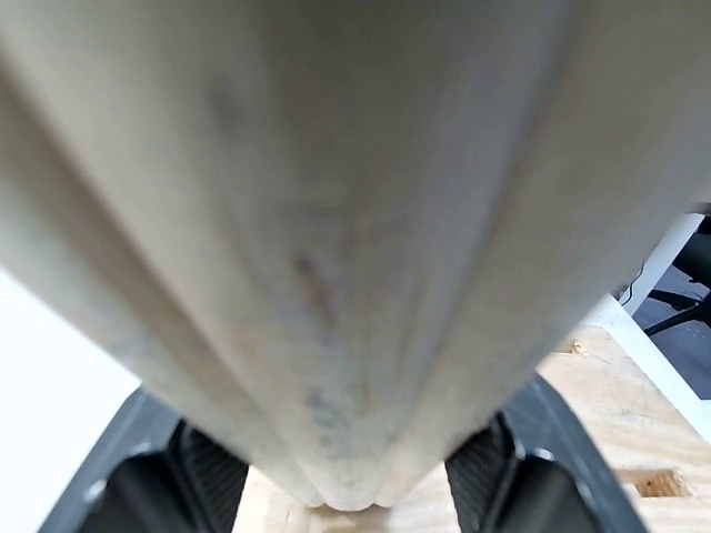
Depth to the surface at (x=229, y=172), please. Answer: 3.4 centimeters
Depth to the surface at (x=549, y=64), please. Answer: 3.0 centimeters
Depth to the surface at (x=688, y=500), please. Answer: 12.7 centimeters
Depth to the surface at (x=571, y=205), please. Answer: 3.7 centimeters
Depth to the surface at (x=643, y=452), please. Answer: 12.8 centimeters
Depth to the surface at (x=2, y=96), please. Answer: 2.9 centimeters
